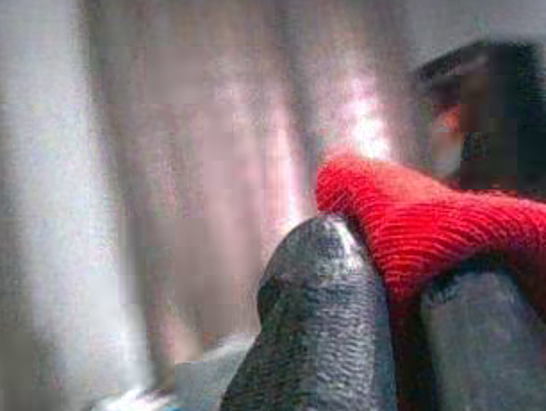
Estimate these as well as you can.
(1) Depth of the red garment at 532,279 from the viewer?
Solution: 7.5cm
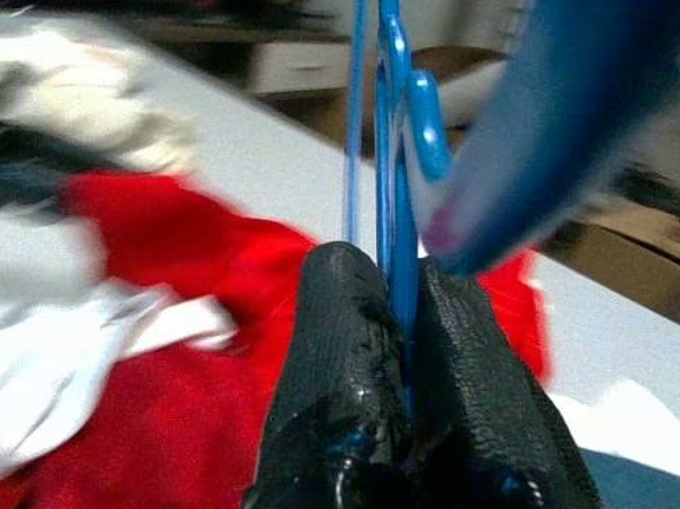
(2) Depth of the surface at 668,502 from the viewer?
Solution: 31.8cm
